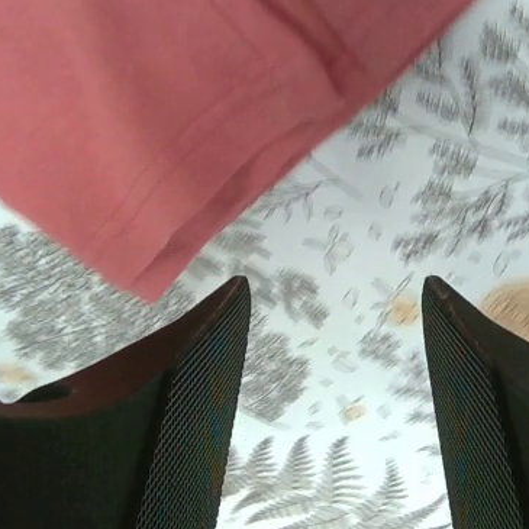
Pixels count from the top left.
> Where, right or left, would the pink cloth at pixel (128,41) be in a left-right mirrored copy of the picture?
right
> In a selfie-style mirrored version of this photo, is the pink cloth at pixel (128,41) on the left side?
no
